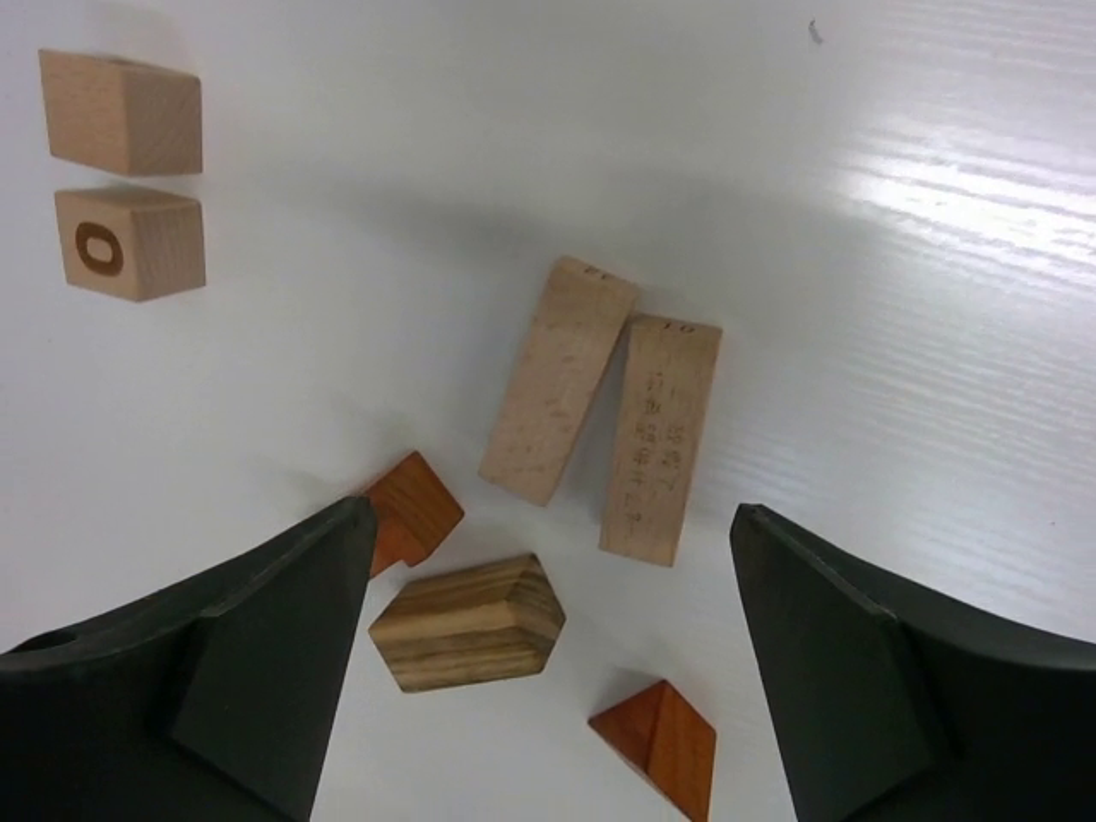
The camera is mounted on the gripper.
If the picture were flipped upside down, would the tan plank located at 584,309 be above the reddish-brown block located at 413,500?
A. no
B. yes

A.

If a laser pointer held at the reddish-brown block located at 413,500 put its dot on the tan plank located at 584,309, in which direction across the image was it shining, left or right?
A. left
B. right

B.

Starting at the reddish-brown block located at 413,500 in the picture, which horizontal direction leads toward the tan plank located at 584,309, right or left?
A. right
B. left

A.

